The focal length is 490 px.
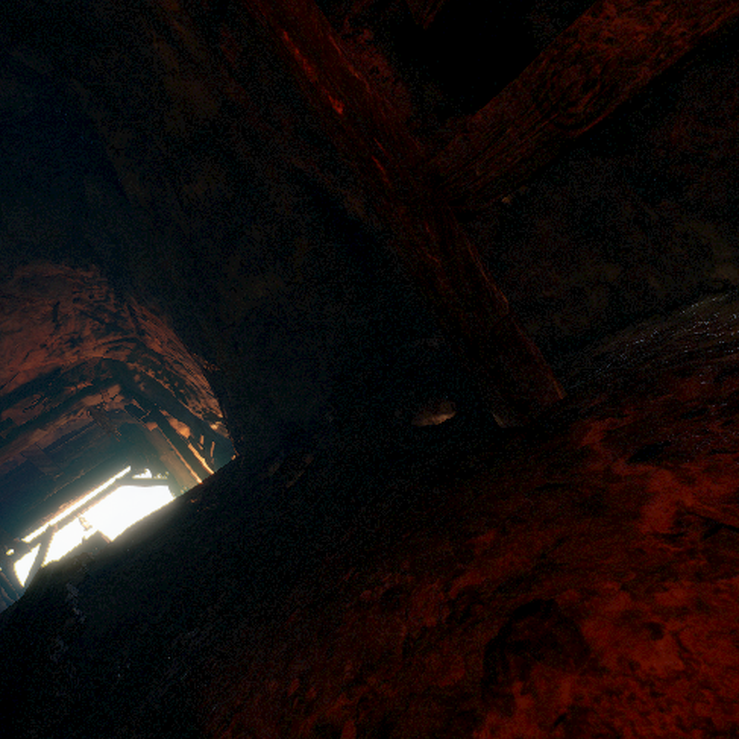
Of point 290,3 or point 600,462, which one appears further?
point 290,3

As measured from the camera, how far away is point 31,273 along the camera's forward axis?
21.8 ft

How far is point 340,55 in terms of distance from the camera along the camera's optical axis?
1579 millimetres

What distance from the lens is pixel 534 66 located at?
123 centimetres

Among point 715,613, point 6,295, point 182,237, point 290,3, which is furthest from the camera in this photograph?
point 6,295

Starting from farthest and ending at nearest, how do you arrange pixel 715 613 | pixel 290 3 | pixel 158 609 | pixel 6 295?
pixel 6 295
pixel 158 609
pixel 290 3
pixel 715 613

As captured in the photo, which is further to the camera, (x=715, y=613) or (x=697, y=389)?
(x=697, y=389)

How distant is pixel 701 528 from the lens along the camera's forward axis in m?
0.90

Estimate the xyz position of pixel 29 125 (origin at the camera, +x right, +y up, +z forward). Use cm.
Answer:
(-410, 295, 548)

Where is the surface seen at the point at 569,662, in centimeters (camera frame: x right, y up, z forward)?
(31, -46, 82)

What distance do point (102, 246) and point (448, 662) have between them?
7.00 metres

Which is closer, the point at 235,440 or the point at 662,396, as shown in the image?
the point at 662,396

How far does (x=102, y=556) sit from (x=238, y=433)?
1.71 meters

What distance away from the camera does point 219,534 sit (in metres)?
3.10

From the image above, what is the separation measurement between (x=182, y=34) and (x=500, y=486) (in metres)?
2.98

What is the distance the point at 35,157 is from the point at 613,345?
6559 mm

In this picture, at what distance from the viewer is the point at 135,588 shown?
2.99 metres

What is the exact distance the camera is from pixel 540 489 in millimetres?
1222

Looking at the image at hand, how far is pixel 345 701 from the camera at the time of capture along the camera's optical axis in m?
1.05

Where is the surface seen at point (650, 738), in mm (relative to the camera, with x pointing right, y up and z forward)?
(359, -470, 676)

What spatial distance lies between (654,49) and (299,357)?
3.56 m

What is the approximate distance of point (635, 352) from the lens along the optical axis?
200 cm

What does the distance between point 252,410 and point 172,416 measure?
18.5 feet
